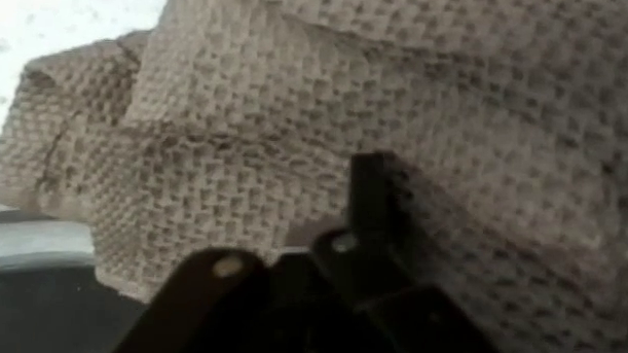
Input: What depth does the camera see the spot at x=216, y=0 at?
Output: The depth is 0.170 m.
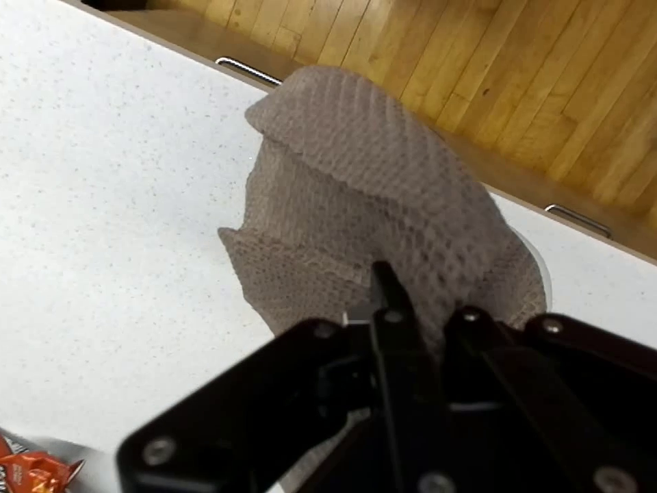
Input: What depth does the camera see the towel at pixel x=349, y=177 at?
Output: The depth is 0.166 m.
